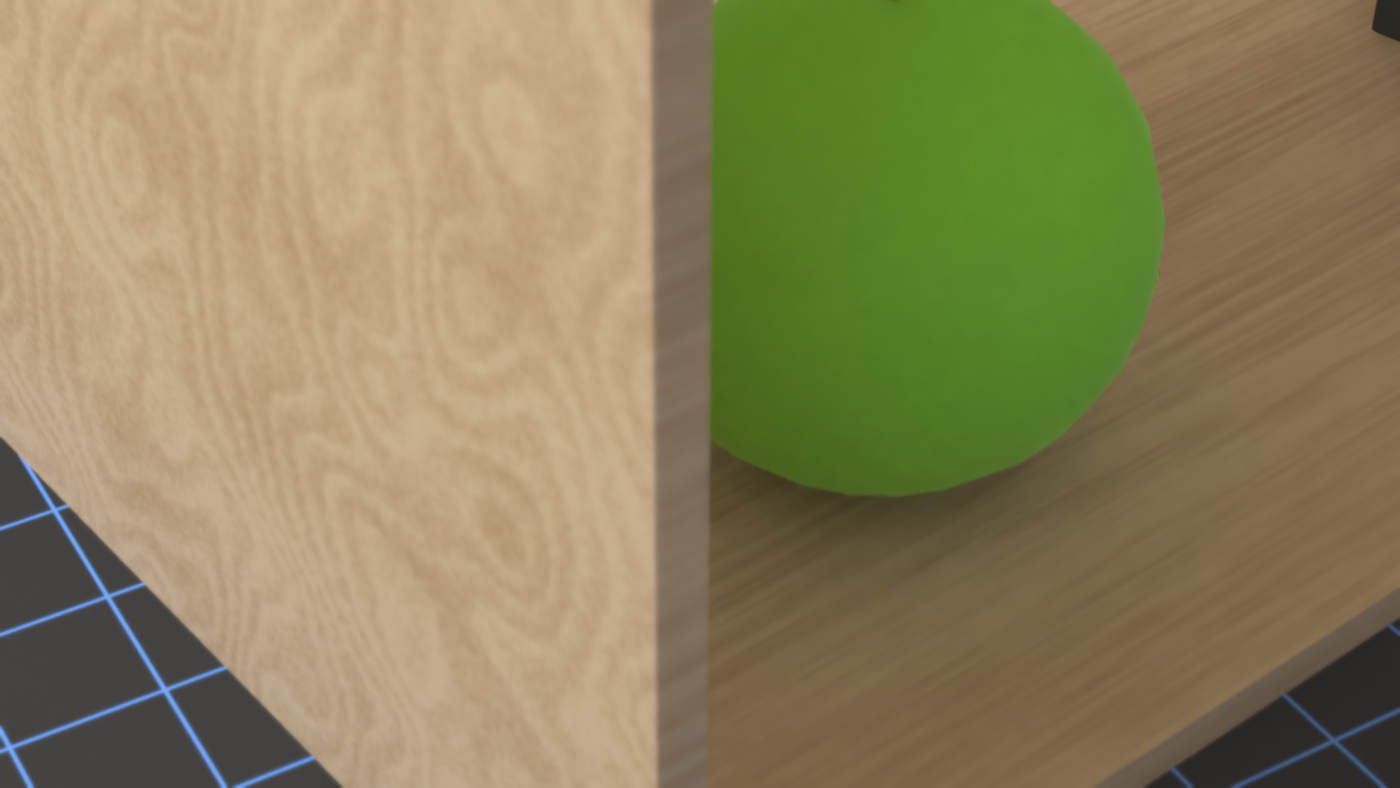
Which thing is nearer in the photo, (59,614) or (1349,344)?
(59,614)

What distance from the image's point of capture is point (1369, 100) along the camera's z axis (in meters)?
0.470

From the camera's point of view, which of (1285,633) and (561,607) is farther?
(1285,633)

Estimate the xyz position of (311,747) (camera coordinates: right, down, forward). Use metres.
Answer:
(-0.051, 0.046, 0.352)

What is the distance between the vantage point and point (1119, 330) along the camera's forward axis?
1.176ft

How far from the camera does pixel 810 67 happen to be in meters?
0.346

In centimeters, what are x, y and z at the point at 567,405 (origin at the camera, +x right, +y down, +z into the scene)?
(-1.3, 0.1, 25.9)

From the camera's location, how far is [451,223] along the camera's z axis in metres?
0.264

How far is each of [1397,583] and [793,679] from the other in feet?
0.281

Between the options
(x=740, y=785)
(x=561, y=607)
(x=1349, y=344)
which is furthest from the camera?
(x=1349, y=344)

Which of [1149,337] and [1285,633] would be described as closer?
[1285,633]

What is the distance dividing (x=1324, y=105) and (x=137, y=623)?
8.84 inches

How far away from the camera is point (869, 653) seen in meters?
0.360

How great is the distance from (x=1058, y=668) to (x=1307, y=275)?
0.336 feet

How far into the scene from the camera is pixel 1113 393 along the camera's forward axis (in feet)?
1.327

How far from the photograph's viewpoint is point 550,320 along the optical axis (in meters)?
0.255

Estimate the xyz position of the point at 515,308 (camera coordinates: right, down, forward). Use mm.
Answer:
(-18, -8, 260)

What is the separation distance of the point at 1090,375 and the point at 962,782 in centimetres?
5.7

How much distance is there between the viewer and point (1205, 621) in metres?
0.365

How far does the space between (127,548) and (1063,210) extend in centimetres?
13.9

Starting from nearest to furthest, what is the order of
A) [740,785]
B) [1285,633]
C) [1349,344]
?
1. [740,785]
2. [1285,633]
3. [1349,344]

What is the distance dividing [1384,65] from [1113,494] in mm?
134

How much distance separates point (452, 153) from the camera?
25.8 cm
